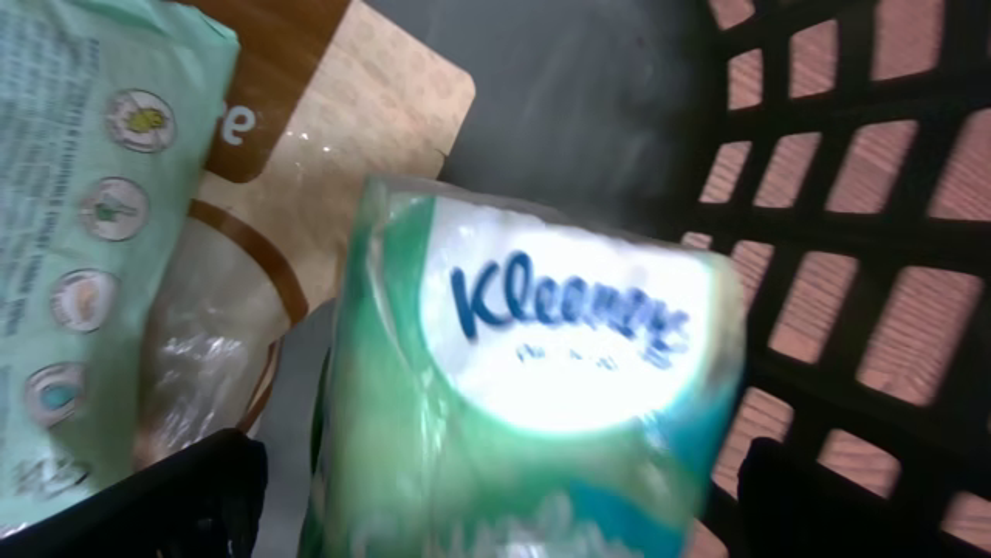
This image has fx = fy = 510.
Viewing this photo on a small screen that starts at the top and scrolls down, which of the packet seen at (x=115, y=64) or the Kleenex tissue pack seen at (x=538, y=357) comes into view last? -> the Kleenex tissue pack
Would light from a torch held at the Kleenex tissue pack have to travel left or right across the picture to reach the packet seen at (x=115, y=64)? -> left
If a hand at the photo's centre reaches for the packet seen at (x=115, y=64), does it go right or left? -> left
Would a camera move just long enough to touch the packet seen at (x=115, y=64) be too short to touch the Kleenex tissue pack? -> no
In a nearest-first ordering of the Kleenex tissue pack and the packet seen at (x=115, y=64) by distance from the camera, would placing the packet seen at (x=115, y=64) first be wrong or correct? -> wrong
